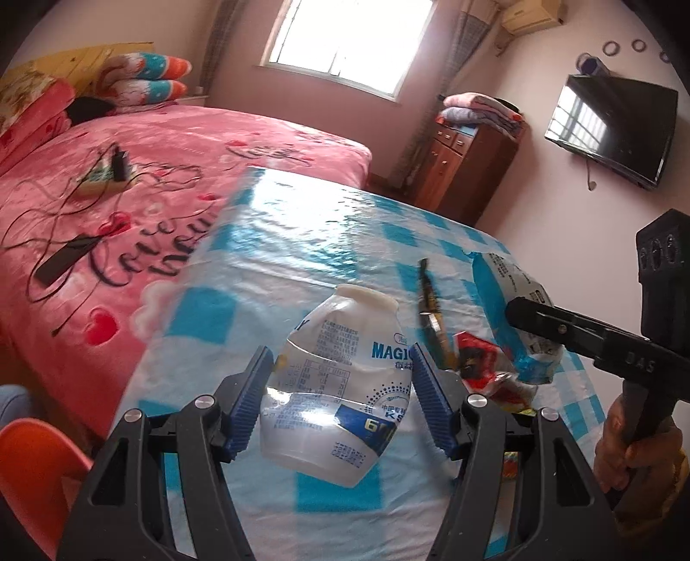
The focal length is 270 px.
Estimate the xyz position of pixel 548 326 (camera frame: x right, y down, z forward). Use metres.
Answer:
(0.120, 0.026, 0.117)

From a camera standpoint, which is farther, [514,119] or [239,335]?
[514,119]

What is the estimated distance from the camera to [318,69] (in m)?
2.014

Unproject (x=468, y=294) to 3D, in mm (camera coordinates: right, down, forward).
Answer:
(180, 18, 343)

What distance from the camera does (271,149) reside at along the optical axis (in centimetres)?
84.8

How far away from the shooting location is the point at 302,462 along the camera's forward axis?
73 millimetres

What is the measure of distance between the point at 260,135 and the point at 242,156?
1.274ft

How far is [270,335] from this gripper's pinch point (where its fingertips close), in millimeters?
89

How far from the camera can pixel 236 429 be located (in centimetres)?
7.0

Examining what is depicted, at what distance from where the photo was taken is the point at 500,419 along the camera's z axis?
0.063 metres

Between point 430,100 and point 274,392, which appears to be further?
point 430,100

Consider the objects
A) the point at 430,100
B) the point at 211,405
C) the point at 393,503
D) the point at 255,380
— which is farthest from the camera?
the point at 430,100

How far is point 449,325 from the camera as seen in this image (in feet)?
0.916

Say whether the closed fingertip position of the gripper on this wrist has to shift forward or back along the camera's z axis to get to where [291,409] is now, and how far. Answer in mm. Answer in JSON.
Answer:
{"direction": "back", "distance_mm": 42}

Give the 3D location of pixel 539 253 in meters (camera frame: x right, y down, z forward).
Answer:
(0.894, -0.128, 0.943)

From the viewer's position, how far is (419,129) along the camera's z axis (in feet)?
7.105

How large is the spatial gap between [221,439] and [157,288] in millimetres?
318

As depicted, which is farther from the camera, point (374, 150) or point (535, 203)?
point (374, 150)

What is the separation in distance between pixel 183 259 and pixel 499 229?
4.944 feet

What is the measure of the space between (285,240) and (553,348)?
0.930ft

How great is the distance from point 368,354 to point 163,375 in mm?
142

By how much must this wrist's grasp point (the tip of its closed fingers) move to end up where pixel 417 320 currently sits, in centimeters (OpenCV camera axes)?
(8.0, 0.6, 13.8)

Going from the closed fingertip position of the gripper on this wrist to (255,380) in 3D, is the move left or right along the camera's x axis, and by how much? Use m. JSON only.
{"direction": "left", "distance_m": 0.033}

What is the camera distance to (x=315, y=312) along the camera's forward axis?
0.125 metres

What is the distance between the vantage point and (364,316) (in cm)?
12.0

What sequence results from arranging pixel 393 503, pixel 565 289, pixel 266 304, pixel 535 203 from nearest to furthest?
pixel 393 503 → pixel 266 304 → pixel 565 289 → pixel 535 203

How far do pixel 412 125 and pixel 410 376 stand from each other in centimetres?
266.1
